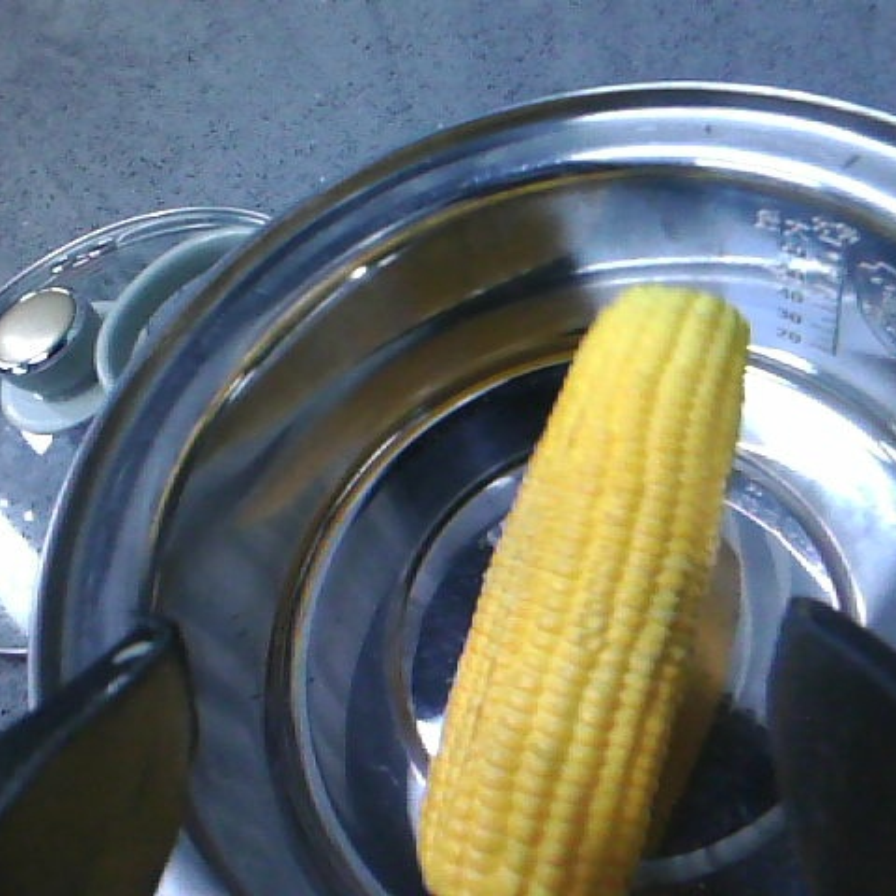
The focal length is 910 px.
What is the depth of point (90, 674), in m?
0.099
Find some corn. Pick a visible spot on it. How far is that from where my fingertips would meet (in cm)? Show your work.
Where the fingertips would meet: pixel (475, 676), depth: about 11.7 cm
Corn: pixel (568, 682), depth: about 17.3 cm
Ahead = object depth - fingertip depth = 17.3 - 11.7 = 5.6 cm
Right of the fingertips: about 1.8 cm
Down from the fingertips: about 1.6 cm
Distance = sqrt(ahead^2 + right^2 + down^2) = sqrt(5.6^2 + 1.8^2 + 1.6^2) = 6.1 cm
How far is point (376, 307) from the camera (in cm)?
26.3
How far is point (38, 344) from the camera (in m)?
0.376
